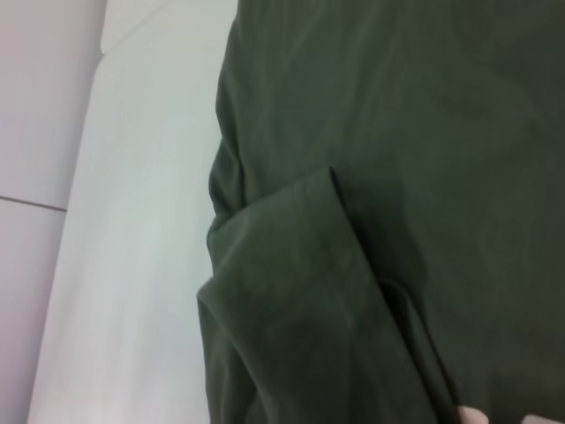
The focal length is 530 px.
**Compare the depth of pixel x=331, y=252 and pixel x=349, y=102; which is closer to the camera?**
Pixel x=331, y=252

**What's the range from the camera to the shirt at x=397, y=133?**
24.5 cm

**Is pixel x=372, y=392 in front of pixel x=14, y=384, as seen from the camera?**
Yes

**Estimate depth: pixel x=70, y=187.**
68.7 cm

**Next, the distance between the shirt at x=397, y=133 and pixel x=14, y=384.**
59.8 cm

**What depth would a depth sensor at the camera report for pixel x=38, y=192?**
66.5 cm

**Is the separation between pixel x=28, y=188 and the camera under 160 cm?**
Yes

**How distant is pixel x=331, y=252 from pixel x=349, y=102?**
8.9 cm

